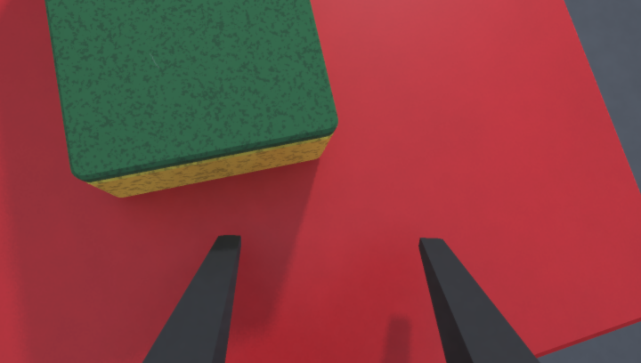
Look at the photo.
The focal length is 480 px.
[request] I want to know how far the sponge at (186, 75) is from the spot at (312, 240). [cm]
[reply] 7 centimetres
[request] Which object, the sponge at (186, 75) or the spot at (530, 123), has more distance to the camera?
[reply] The spot at (530, 123)
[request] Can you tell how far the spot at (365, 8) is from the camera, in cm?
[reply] 18 centimetres
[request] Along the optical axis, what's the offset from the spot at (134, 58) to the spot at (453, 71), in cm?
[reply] 5 centimetres
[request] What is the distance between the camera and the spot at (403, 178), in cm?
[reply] 17 centimetres
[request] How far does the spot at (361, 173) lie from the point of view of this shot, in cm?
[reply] 17 centimetres
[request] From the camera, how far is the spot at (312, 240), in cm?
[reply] 17 centimetres
